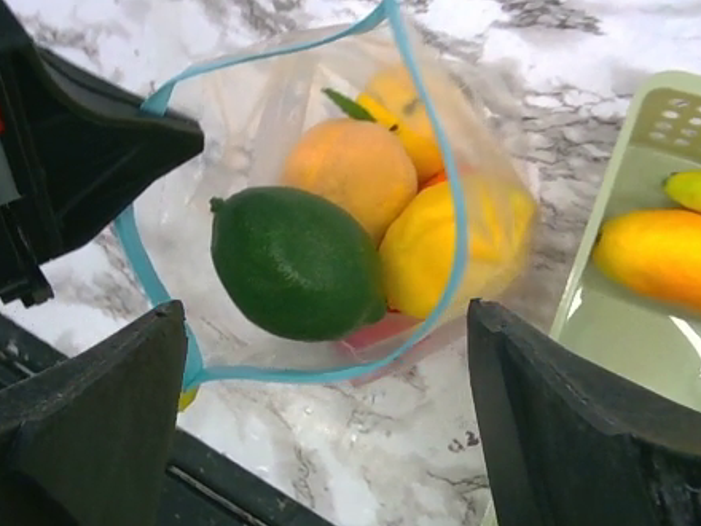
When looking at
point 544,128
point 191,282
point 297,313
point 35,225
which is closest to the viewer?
point 35,225

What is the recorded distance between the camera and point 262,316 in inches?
10.93

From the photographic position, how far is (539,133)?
1.370 feet

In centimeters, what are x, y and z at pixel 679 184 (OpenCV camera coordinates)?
(18.6, -4.5, 34.8)

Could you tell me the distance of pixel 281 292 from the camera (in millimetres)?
267

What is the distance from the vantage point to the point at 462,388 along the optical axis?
1.344ft

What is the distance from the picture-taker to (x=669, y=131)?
366 millimetres

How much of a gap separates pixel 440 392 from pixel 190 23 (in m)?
0.35

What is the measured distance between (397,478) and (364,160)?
0.22m

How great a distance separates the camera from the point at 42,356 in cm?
49.2

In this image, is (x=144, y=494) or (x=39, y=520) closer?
(x=39, y=520)

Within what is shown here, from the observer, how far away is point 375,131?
333 millimetres

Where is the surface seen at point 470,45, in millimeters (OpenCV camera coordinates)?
(86, -155, 437)

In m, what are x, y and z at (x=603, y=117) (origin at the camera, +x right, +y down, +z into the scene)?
(0.168, -0.097, 0.408)

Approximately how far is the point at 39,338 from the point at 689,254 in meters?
0.46

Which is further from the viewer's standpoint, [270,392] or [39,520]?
[270,392]

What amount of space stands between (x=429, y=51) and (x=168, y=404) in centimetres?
37.1

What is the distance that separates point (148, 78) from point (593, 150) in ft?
1.13

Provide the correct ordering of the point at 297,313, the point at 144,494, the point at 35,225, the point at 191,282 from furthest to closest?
the point at 191,282
the point at 297,313
the point at 35,225
the point at 144,494

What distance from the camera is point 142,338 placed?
0.12m

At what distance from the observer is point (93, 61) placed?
20.21 inches

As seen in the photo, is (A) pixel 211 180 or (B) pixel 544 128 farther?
(A) pixel 211 180

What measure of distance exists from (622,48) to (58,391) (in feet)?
1.39
